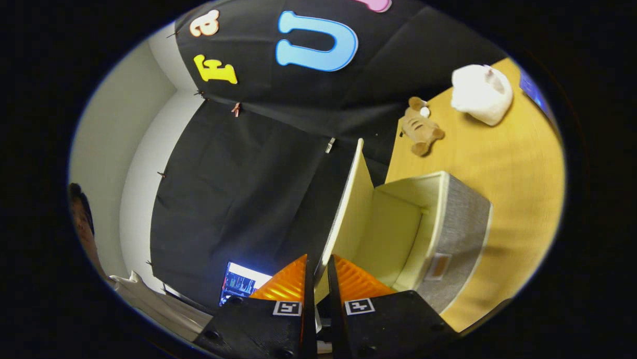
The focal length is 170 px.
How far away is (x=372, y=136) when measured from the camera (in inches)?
37.42

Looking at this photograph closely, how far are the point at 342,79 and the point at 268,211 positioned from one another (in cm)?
90.9

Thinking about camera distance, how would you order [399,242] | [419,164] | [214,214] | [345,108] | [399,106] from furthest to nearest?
[214,214], [345,108], [399,106], [419,164], [399,242]

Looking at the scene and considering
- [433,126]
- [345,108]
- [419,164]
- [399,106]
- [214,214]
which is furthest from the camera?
[214,214]

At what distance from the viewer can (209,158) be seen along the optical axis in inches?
41.78

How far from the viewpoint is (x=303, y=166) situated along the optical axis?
3.491 ft

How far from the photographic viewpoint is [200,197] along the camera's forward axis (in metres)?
0.988

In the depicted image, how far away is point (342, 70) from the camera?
1.844 ft

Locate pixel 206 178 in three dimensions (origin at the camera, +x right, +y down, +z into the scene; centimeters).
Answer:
(-78.9, -1.4, 102.3)

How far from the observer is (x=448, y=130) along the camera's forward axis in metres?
0.362

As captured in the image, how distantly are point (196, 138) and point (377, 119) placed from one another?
133.3cm

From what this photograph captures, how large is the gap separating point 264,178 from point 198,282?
112.2 cm

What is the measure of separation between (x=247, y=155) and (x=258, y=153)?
0.080 m

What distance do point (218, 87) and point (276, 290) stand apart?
57.46 inches

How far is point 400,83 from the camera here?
0.508m

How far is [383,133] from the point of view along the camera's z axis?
90.6cm

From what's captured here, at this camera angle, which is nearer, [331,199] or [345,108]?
[345,108]

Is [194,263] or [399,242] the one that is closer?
[399,242]

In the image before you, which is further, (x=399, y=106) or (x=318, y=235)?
(x=318, y=235)

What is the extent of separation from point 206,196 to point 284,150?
0.660 metres

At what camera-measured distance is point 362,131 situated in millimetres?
953

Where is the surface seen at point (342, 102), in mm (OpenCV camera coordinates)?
(123, -459, 795)

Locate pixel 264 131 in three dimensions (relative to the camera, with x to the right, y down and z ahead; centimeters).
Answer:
(-38.0, -39.1, 112.0)
